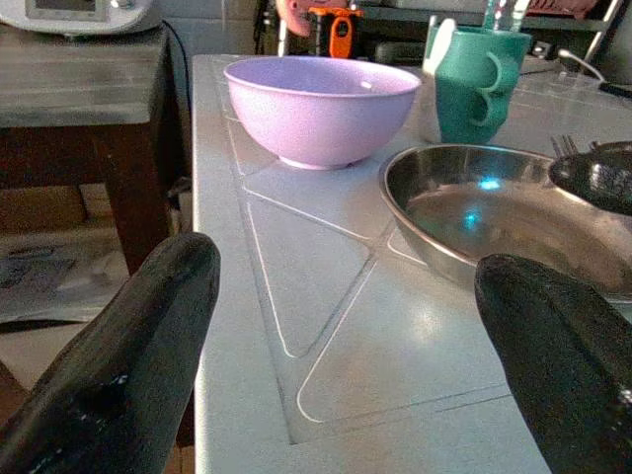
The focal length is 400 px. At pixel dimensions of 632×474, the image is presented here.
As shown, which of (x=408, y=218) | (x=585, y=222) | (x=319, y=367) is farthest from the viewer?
(x=585, y=222)

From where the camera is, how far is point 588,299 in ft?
0.237

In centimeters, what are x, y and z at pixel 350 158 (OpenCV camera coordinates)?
(2.1, -5.5, 28.0)

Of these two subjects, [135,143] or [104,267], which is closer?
[135,143]

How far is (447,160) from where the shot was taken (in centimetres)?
26.9

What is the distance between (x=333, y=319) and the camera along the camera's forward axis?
176 millimetres

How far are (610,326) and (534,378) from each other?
0.71 inches

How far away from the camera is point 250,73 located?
1.016 feet

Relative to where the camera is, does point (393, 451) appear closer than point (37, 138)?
Yes

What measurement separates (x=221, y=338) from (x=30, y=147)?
37.6cm

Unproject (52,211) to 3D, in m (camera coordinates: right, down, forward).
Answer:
(-0.602, -0.058, 0.896)

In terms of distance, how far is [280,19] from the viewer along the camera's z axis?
2.217ft

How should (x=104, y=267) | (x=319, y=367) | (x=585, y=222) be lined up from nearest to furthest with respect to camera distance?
(x=319, y=367) < (x=585, y=222) < (x=104, y=267)

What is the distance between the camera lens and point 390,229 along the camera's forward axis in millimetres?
238

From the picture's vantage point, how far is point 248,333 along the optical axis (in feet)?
0.538

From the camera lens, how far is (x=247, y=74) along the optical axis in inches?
12.10

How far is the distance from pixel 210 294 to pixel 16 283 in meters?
0.923

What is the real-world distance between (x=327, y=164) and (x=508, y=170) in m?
0.124

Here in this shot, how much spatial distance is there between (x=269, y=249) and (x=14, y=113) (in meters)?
0.331

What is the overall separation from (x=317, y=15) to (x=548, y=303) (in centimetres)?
64.8

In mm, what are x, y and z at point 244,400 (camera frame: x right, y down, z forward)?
(-26, 57, 140)

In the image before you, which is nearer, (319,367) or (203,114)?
(319,367)

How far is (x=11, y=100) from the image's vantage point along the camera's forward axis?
0.393 m
